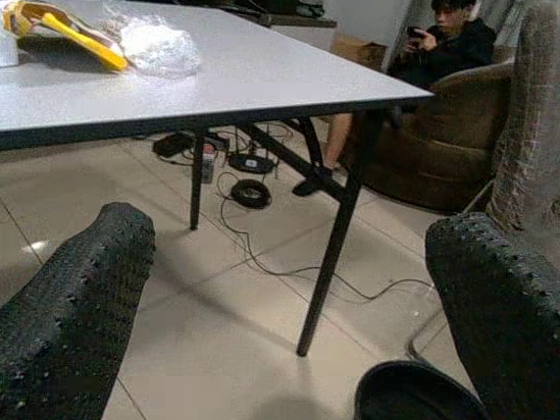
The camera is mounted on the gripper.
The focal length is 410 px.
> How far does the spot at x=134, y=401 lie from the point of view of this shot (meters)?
approx. 0.878 meters
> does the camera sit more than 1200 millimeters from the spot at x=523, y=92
no
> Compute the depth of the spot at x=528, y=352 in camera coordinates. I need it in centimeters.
approx. 7.0 centimeters
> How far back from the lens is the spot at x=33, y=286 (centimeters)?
approx. 6.7 centimeters
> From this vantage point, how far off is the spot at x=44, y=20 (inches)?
approx. 16.7 inches
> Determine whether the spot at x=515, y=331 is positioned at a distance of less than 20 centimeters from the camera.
yes
